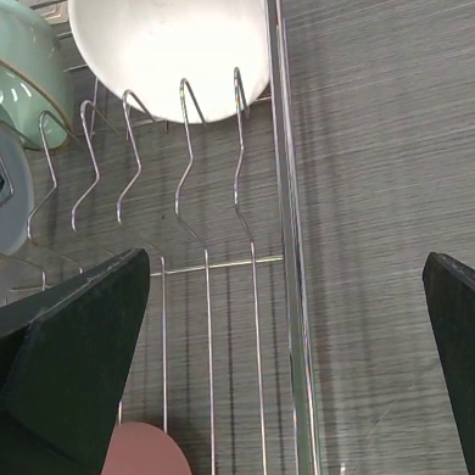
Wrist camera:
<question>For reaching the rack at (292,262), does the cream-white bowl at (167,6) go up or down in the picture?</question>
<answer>down</answer>
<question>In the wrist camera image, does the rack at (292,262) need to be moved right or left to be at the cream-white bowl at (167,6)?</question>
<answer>left</answer>
